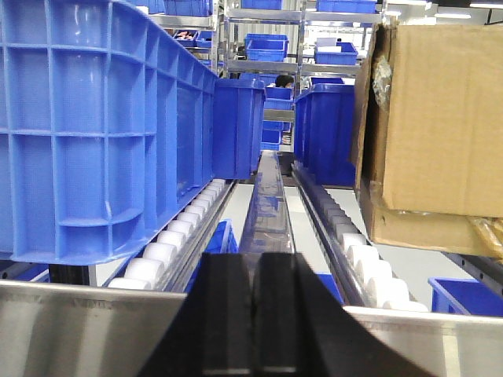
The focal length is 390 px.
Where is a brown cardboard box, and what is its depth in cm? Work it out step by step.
Position in the image: (427, 156)
Edge pixels: (427, 26), (427, 247)
Span in the image = 247 − 26 = 221 px
Physical span ≈ 19.8 cm
Depth = focal length × physical span ÷ span in the image = 390 × 19.8 ÷ 221 = 34.9 cm
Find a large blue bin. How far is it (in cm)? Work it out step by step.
Position in the image: (324, 109)
Edge pixels: (324, 84), (324, 184)
Span in the image = 184 − 84 = 100 px
Physical span ≈ 17.3 cm
Depth = focal length × physical span ÷ span in the image = 390 × 17.3 ÷ 100 = 67.5 cm
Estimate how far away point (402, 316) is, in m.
0.191
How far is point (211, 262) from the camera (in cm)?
10.5
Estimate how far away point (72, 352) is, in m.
0.192
